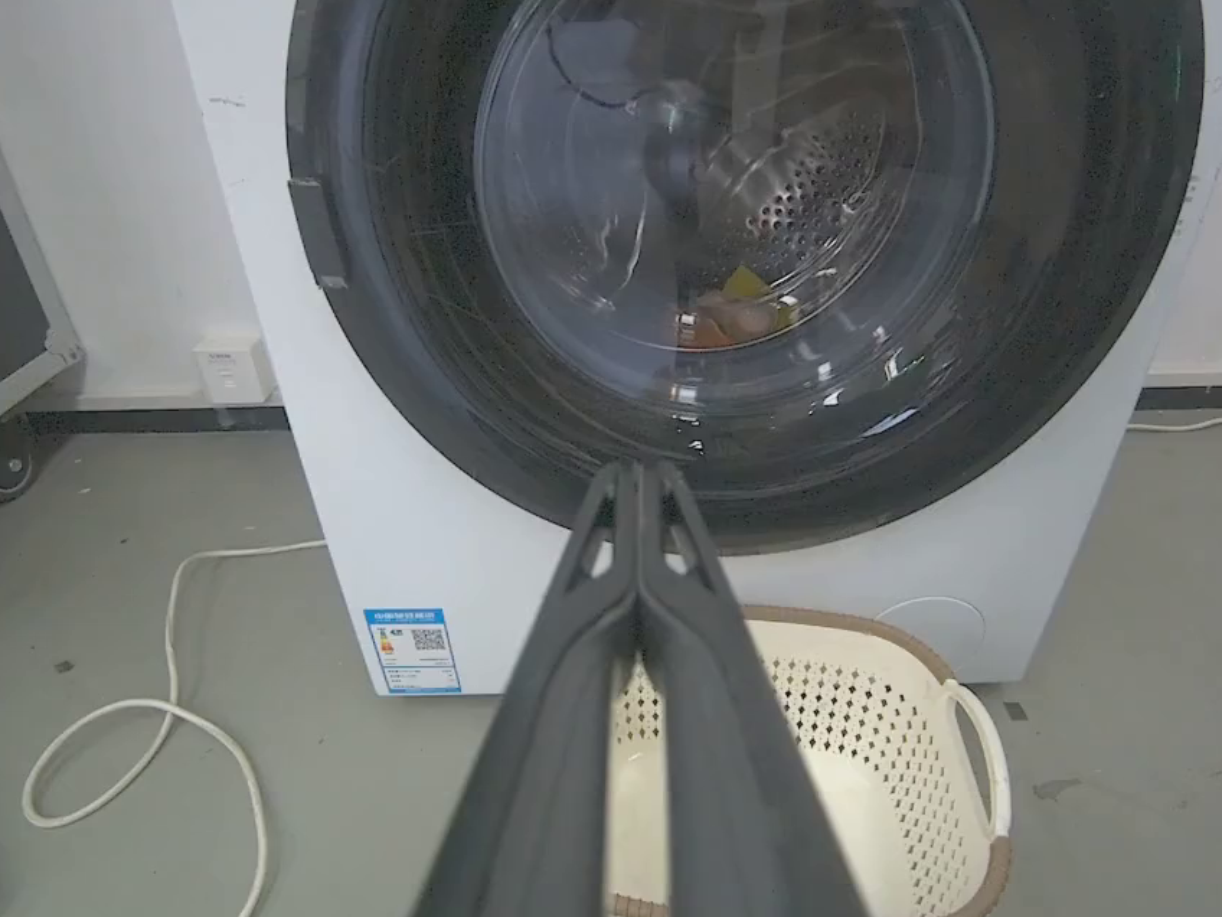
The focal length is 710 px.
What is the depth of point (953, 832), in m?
0.48
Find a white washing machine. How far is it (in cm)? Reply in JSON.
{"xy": [712, 202], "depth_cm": 46.9}
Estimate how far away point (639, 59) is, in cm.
41.7
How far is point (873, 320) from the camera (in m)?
0.50
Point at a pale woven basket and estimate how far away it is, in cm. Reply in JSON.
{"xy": [878, 704], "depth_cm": 58.7}
